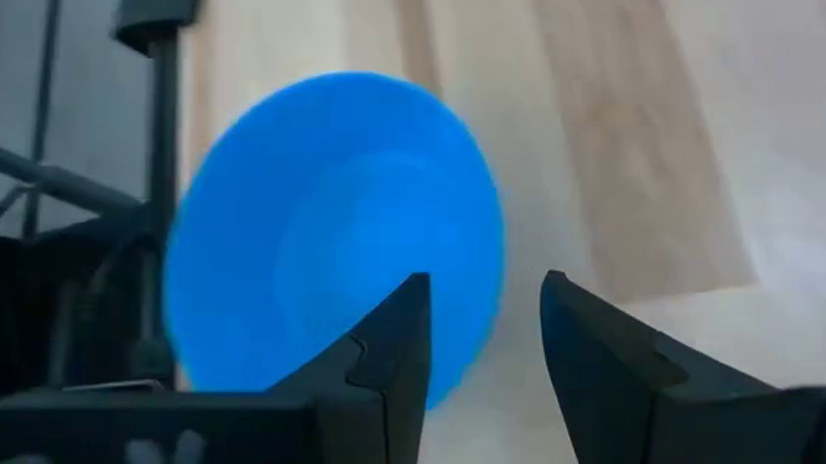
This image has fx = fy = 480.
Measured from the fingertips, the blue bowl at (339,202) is 97 millimeters away.
